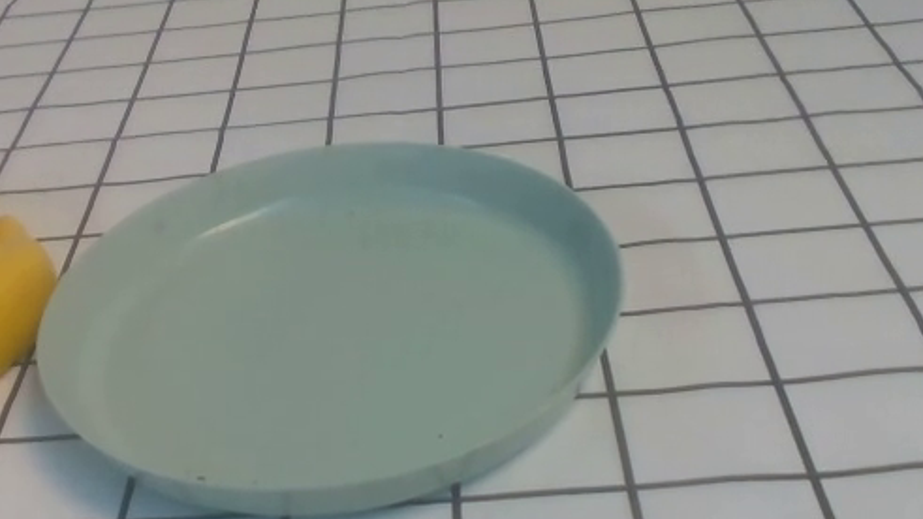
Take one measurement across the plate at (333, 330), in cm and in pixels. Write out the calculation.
Actual size ≈ 18.6 cm
Edge pixels: (42, 330), (608, 330)
Size in pixels = 608 - 42 = 566 px
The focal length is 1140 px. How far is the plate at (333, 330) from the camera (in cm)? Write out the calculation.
Distance from the camera = focal length * actual size / size in pixels = 1140 * 18.6 / 566 = 37.5 cm
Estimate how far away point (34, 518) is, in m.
0.337
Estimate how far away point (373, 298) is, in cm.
39.8
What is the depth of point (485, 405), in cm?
34.8
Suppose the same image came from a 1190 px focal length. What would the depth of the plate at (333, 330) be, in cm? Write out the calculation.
Distance from the camera = focal length * actual size / size in pixels = 1190 * 18.6 / 566 = 39.1 cm
